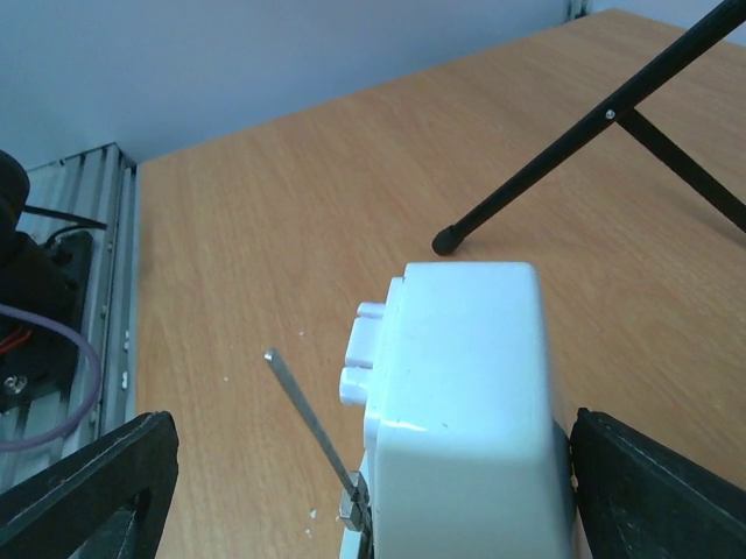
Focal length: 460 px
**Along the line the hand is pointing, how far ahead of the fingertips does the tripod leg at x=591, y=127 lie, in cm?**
19.3

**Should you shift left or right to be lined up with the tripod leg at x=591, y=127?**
right

